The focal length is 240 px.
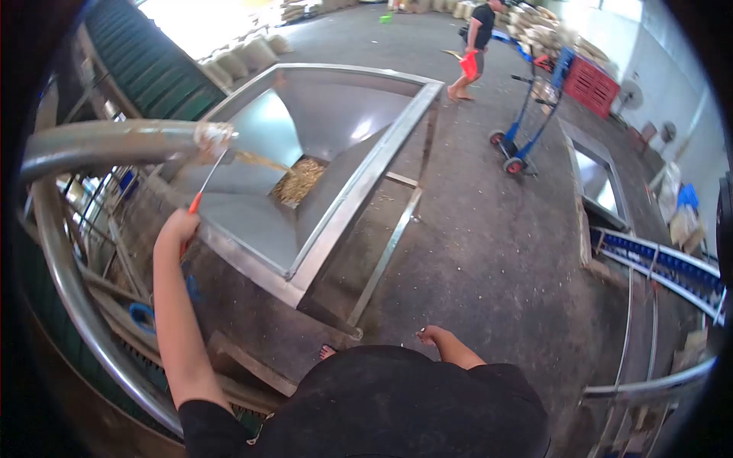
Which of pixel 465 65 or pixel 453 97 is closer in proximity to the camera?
pixel 465 65

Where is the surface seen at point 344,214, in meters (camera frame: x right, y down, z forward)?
(-0.068, -0.034, 0.496)

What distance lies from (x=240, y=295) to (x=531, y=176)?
2.528 metres

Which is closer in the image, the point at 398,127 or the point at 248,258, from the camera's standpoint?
the point at 248,258

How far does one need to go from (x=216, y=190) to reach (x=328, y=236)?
0.942 meters

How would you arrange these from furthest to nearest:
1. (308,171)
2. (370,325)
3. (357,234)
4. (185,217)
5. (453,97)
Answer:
(453,97)
(357,234)
(370,325)
(308,171)
(185,217)

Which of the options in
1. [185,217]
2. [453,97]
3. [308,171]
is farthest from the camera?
[453,97]

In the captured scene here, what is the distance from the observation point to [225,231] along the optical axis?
0.497 meters

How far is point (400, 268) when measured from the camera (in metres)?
1.527

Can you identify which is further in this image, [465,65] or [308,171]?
[465,65]

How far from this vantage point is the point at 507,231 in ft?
5.225

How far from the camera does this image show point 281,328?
4.177 feet

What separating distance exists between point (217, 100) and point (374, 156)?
115.7 cm

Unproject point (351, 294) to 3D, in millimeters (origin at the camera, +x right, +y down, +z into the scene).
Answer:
(-157, 395, 1406)

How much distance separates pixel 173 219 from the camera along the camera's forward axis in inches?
12.33

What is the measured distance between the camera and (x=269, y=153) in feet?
3.426

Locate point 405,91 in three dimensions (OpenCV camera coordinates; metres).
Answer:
(0.145, -0.694, 1.025)

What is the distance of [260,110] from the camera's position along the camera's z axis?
1.002m

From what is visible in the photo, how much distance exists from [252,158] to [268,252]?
46.0 centimetres

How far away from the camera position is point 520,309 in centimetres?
130.9

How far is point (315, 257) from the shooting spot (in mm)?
450

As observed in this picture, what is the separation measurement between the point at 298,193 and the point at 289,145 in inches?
9.80

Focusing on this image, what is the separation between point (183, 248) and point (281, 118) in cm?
93.4
